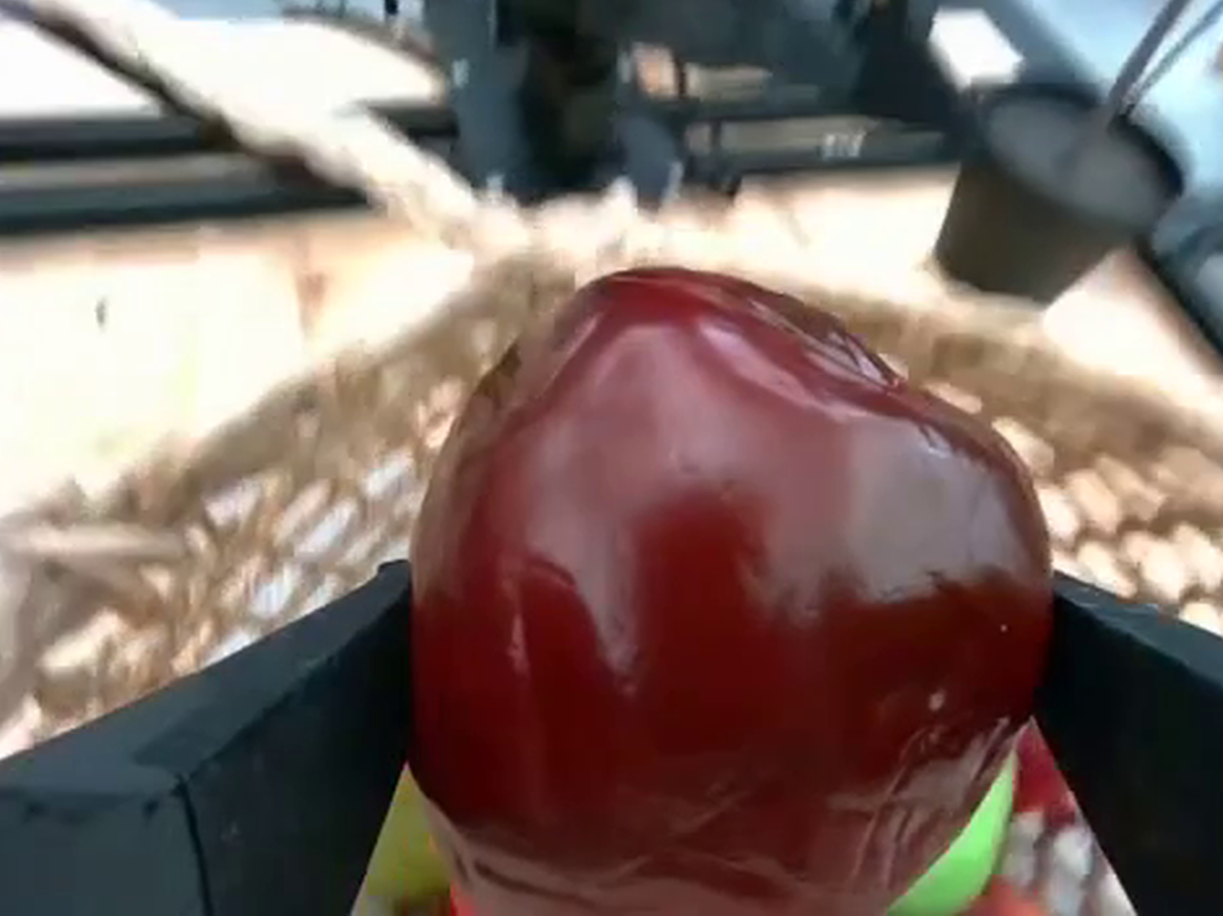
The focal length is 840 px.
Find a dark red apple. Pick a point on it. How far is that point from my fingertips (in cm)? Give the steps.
Where the fingertips would meet: at (733, 597), depth ≈ 10.9 cm
Dark red apple: at (722, 592), depth ≈ 7.6 cm
Forward = object depth - fingertip depth = 7.6 - 10.9 = -3.3 cm
Right of the fingertips ≈ -0.4 cm
Down from the fingertips ≈ -0.6 cm
Distance = sqrt(forward^2 + right^2 + down^2) = sqrt((-3.3)^2 + (-0.4)^2 + (-0.6)^2) = 3.4 cm
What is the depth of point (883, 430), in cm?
8.3
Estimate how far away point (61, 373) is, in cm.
37.9
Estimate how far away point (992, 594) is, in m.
0.086
